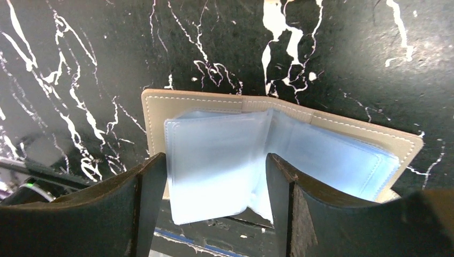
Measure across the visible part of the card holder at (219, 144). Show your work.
Real span ≈ 13.1 cm
Opposite edges: (167, 168), (397, 157)
Span in the image = √((397 - 167)² + (168 - 157)²) = 230 px
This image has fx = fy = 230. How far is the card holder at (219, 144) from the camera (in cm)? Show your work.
Depth = focal length × real span / span in the image = 230 × 13.1 / 230 = 13.1 cm
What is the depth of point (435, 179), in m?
0.14
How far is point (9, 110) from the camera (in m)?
0.25
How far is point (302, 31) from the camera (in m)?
0.12
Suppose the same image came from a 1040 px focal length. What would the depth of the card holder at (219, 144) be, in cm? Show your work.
Depth = focal length × real span / span in the image = 1040 × 13.1 / 230 = 59.2 cm
